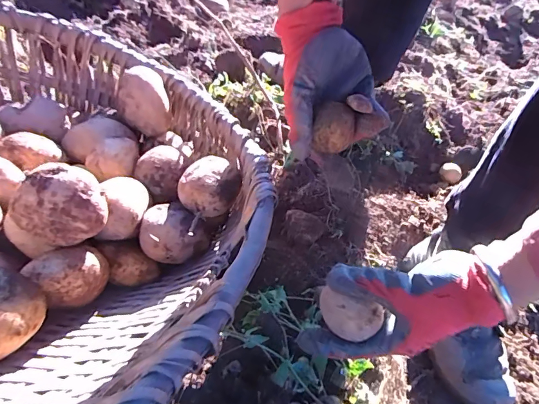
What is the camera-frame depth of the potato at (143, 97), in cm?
44.1
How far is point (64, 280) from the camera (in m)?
0.305
